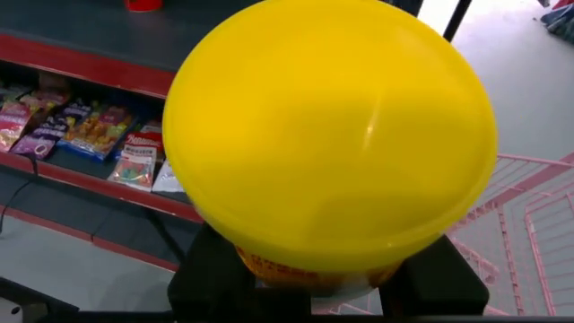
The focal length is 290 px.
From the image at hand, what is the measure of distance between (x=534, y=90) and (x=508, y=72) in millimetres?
220

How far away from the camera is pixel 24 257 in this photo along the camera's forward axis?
3.789 feet

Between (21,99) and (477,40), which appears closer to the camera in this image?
(21,99)

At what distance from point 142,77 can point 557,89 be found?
278.4cm

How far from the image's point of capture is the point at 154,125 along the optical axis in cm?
89.6

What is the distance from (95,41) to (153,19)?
0.110 meters

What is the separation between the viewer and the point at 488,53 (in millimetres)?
2349

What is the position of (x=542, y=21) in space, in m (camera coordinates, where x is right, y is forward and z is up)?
(2.305, 2.629, 1.264)

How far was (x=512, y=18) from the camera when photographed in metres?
2.685

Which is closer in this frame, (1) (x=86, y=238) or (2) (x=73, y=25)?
(2) (x=73, y=25)

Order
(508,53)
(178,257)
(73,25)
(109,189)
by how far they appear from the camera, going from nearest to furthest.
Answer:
(73,25), (109,189), (178,257), (508,53)

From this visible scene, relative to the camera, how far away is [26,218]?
3.890 ft

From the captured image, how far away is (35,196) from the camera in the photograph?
1.194 meters

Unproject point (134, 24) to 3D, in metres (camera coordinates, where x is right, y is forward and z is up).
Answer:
(-0.260, 0.504, 0.238)

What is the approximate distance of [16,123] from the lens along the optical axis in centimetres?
87.5

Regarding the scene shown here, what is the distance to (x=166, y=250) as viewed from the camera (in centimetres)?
108.4

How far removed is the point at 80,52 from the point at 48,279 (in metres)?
1.082
